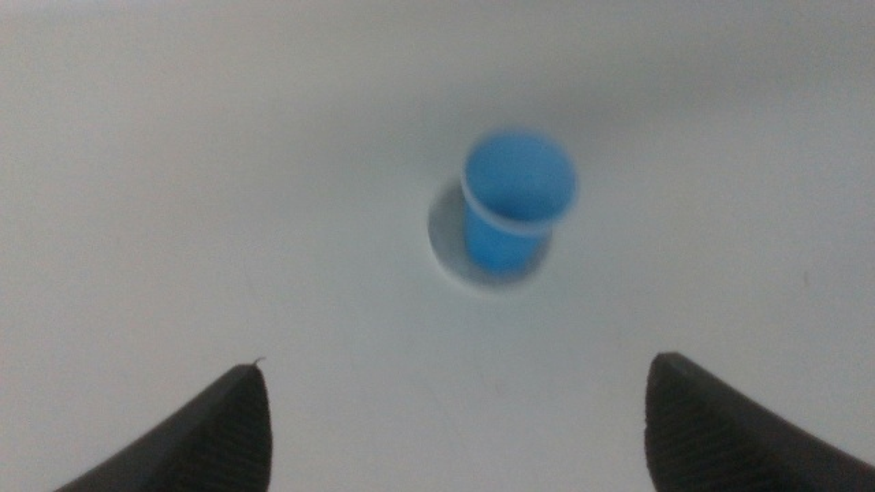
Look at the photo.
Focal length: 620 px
1. How much lateral travel brings the tool tip in line with the cup @ (517, 198) (cm)? Just the number. Count right as positive.
4.9
2. Given the gripper's current pointing direction, how far ahead of the fingertips is the cup @ (517, 198) (cm)? Just the number.
28.7
